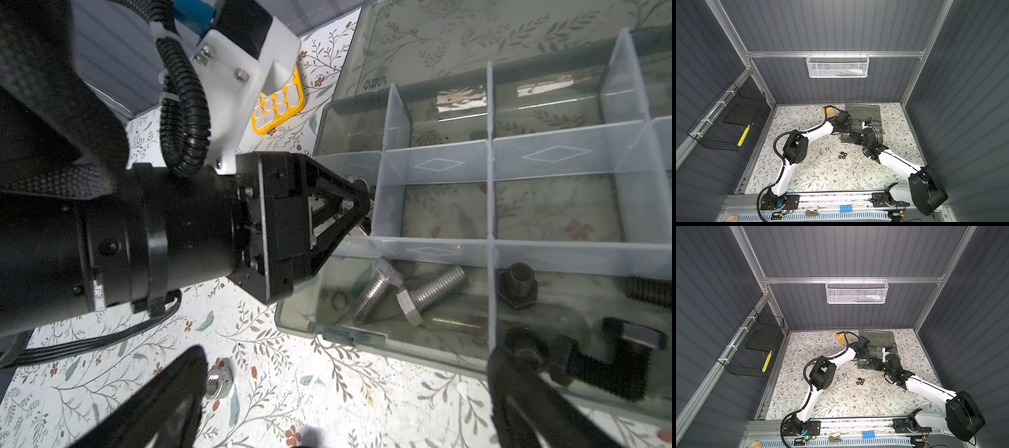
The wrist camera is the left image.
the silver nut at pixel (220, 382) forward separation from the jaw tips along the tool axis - 10.0cm.
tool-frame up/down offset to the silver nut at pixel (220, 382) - Down 16.7cm.
